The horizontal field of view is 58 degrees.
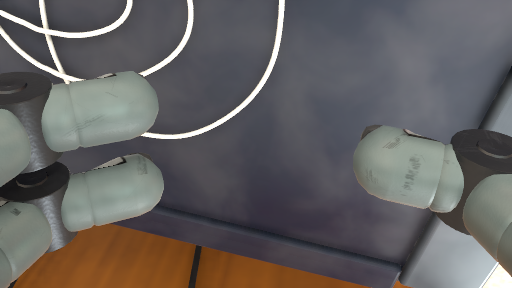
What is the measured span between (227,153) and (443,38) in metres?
0.12

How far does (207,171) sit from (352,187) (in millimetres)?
79

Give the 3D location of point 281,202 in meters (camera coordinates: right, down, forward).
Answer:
(0.014, 0.033, 0.258)

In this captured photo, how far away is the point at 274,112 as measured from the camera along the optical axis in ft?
0.75

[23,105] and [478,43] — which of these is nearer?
[23,105]

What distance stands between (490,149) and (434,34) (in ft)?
0.36

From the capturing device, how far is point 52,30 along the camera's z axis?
0.22 m

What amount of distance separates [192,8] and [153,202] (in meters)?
0.12

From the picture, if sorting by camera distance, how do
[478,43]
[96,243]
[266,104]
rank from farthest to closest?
[96,243] > [266,104] > [478,43]

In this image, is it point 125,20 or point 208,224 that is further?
point 208,224

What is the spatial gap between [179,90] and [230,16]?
4.7 cm

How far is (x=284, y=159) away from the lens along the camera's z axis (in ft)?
0.79

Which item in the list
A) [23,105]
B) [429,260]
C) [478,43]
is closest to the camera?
[23,105]

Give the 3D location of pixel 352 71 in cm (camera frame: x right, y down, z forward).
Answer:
(4.4, -3.3, 21.0)

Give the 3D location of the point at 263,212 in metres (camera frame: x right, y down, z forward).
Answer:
(0.004, 0.039, 0.264)

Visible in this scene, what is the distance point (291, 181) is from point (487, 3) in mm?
124

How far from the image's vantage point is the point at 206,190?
10.28 inches

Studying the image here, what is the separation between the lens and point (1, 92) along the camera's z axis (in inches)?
3.54

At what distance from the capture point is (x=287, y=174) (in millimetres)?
247

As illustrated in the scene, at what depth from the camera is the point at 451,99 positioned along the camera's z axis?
21.1cm

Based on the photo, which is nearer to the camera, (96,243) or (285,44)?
(285,44)

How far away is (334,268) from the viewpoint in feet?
0.89

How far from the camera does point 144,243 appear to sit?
0.50 m
